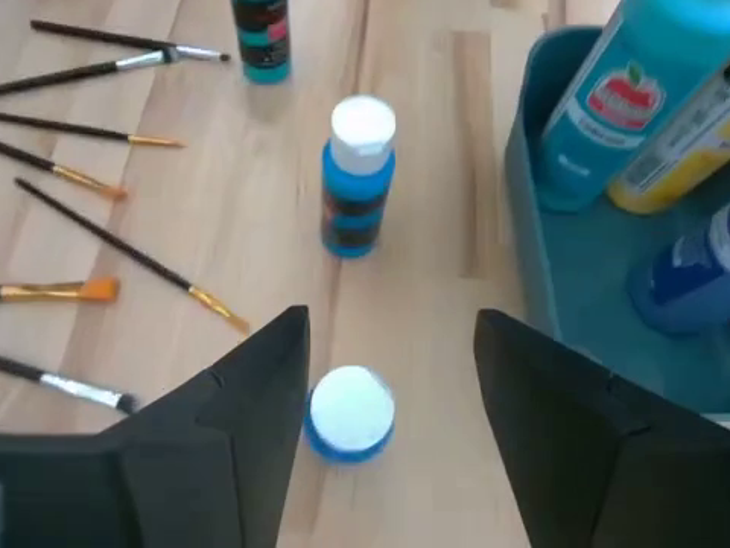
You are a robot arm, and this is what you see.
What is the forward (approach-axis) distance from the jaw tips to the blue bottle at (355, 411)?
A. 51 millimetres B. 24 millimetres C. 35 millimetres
C
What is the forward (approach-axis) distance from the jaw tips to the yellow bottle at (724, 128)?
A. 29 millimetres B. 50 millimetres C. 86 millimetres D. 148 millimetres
D
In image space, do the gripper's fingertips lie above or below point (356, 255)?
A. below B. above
A
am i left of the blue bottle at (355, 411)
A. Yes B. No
B
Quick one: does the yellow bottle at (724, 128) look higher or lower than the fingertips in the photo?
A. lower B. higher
B
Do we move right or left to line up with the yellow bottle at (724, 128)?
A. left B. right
B
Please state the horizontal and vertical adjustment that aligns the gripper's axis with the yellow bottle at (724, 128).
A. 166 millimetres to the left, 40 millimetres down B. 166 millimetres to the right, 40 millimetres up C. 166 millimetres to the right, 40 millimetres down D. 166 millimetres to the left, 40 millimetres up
B
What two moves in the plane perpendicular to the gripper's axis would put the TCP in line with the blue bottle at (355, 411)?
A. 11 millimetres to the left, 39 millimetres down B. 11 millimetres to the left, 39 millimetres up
A
